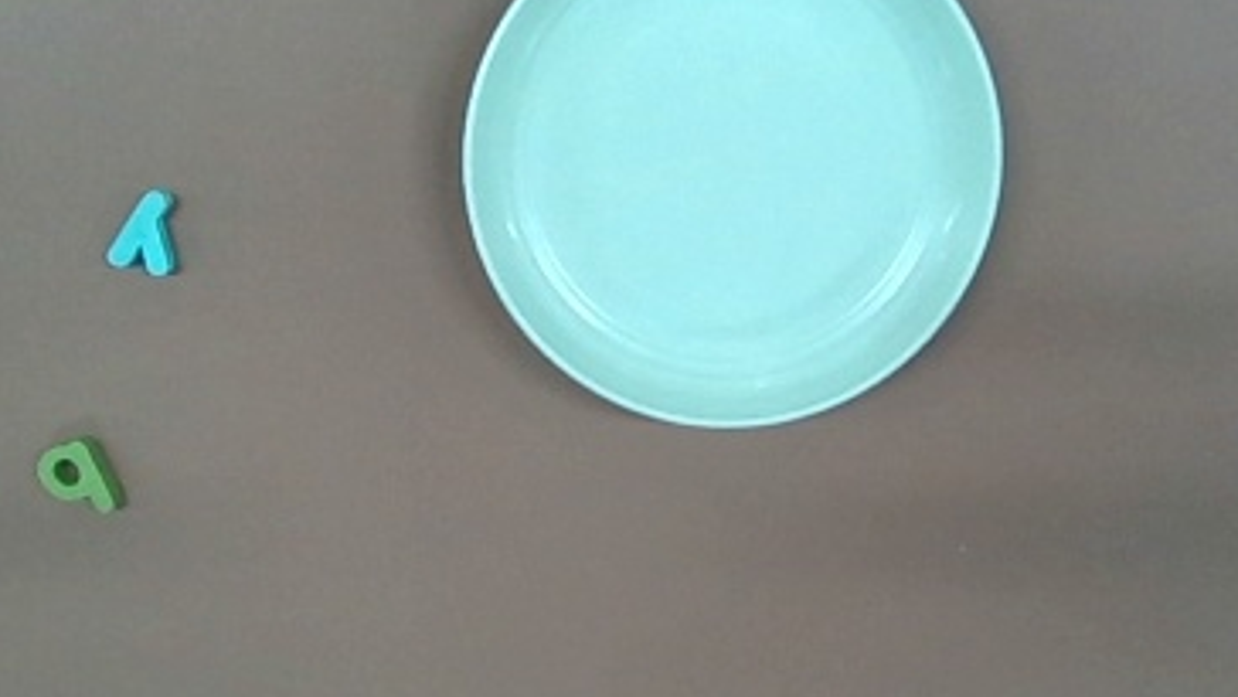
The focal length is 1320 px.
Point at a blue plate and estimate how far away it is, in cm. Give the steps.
Location: (736, 144)
Opposite edges: (464, 158), (1001, 158)
Size in the image = 1001 - 464 = 537 px
Actual size ≈ 19.8 cm
Depth = focal length × actual size / size in the image = 1320 × 19.8 / 537 = 48.7 cm
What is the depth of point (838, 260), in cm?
51.6
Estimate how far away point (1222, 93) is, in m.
0.505
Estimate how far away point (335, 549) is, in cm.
55.5
